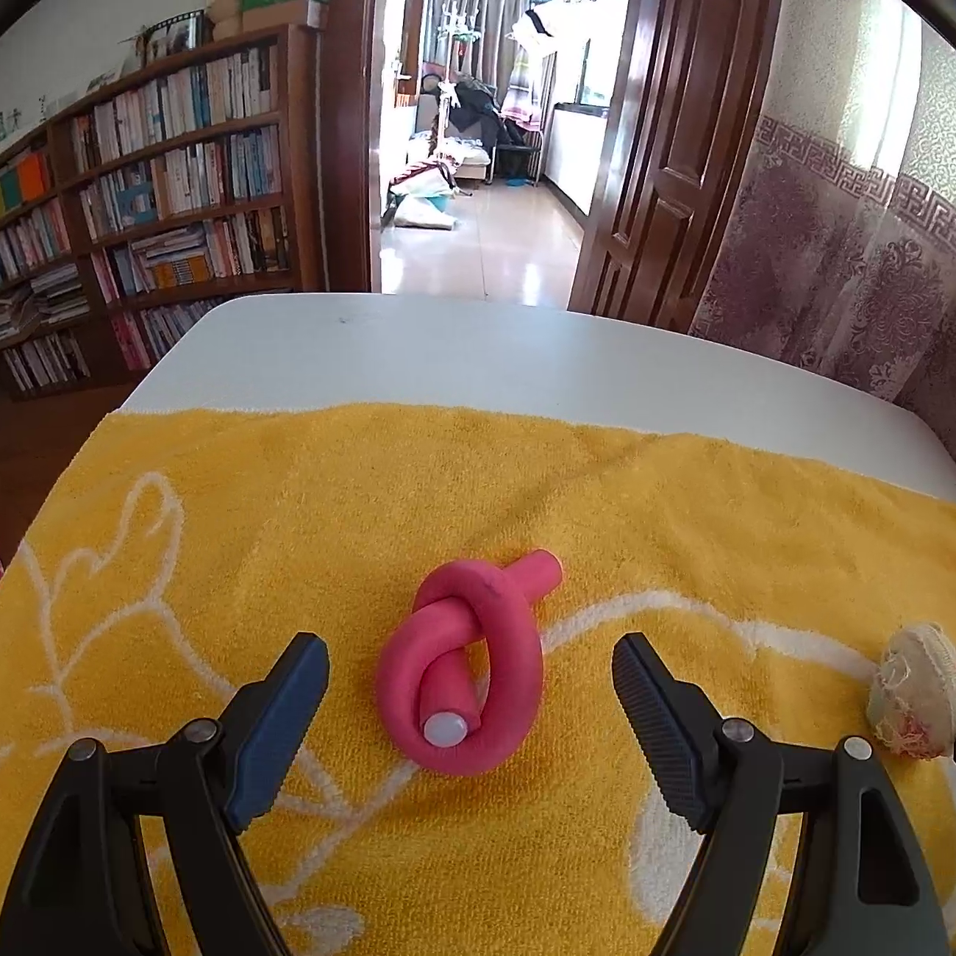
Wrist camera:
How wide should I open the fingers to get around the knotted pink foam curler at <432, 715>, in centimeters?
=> Close to 4.4 cm.
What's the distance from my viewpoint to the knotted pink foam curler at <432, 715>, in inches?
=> 4.3 in, roughly.
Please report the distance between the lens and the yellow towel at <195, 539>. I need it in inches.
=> Around 6.2 in.
